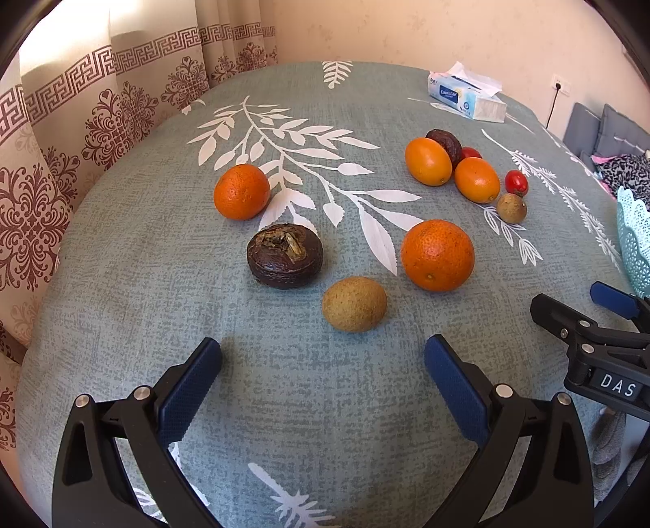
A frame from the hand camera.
Operator: Thinking about their actual sizes, which is smaller, the wrinkled dark fruit seen at (285, 255) or the brown kiwi?
A: the wrinkled dark fruit
B: the brown kiwi
Robot: B: the brown kiwi
Operator: Which direction, right or left, would a robot push the wrinkled dark fruit seen at (285, 255) to get it to the pebbled orange seen at (438, 255)?
A: left
B: right
Robot: B: right
Operator: Using the wrist camera's axes, express the position of the pebbled orange seen at (438, 255) relative to the brown kiwi seen at (353, 304) as left/right, up/down and forward/back distances.
A: 40 millimeters to the right, 21 millimeters up, 5 millimeters forward
B: 40 millimeters to the left, 21 millimeters down, 5 millimeters forward
C: 40 millimeters to the right, 21 millimeters down, 5 millimeters forward
D: 40 millimeters to the left, 21 millimeters up, 5 millimeters forward
Robot: A: 40 millimeters to the right, 21 millimeters up, 5 millimeters forward
